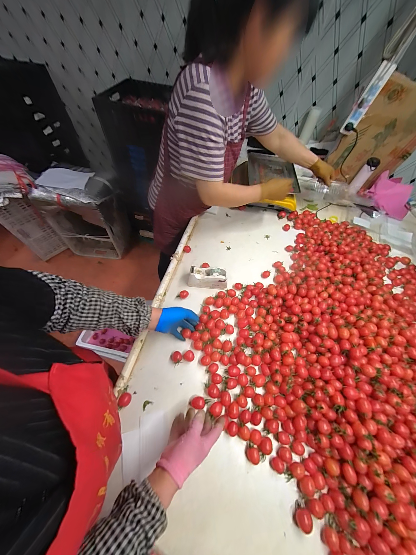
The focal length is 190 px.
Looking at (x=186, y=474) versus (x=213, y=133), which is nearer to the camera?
(x=186, y=474)

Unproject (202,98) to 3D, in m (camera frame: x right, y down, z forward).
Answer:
(-0.013, -0.454, 0.476)

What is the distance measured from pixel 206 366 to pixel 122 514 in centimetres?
30.9

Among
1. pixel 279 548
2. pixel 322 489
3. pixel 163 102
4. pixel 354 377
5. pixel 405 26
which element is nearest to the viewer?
pixel 279 548

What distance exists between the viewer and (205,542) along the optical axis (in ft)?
1.262

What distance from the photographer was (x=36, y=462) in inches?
7.08

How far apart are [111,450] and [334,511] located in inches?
19.60

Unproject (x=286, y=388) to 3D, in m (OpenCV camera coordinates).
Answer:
(0.214, 0.304, 0.511)

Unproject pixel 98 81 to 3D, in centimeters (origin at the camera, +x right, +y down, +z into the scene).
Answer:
(-70.8, -126.2, 120.9)

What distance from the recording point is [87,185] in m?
1.192

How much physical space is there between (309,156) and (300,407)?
96.1 cm

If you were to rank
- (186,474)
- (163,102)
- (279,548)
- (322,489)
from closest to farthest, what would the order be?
(186,474) < (279,548) < (322,489) < (163,102)

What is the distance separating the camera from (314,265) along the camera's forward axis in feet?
2.410

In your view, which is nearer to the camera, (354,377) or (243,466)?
(243,466)

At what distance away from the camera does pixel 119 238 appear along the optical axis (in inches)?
58.12

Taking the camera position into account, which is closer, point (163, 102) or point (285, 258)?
point (285, 258)

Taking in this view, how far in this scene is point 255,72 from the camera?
0.548 m

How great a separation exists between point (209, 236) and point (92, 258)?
136.8cm

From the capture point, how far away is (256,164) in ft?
3.352

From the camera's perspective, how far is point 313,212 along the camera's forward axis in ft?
3.119

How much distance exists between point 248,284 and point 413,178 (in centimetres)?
114.1

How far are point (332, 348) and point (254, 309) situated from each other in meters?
0.249

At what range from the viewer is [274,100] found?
3.459ft
